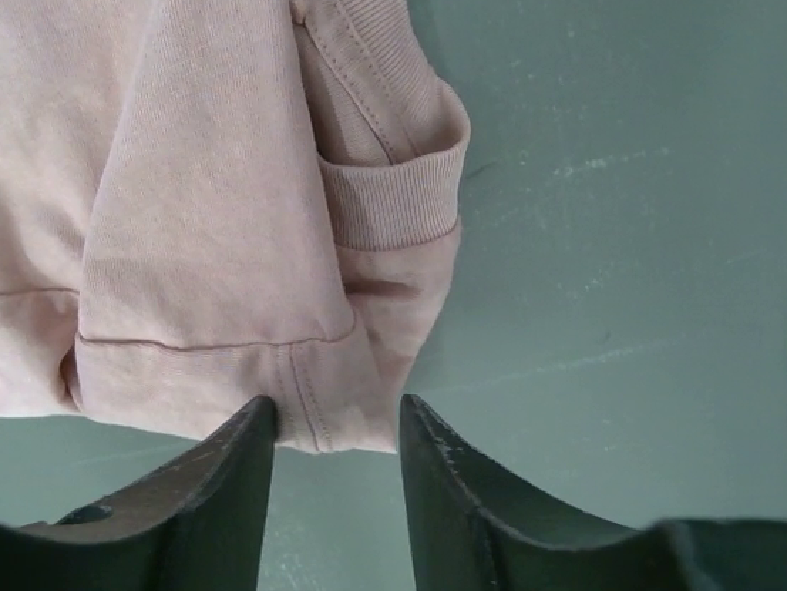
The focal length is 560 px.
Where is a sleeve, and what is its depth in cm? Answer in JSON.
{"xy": [393, 127], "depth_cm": 13.4}
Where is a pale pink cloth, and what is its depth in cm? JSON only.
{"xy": [177, 194], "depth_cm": 13.4}
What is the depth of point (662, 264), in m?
0.158
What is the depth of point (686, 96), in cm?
13.9
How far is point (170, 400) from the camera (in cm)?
15.3
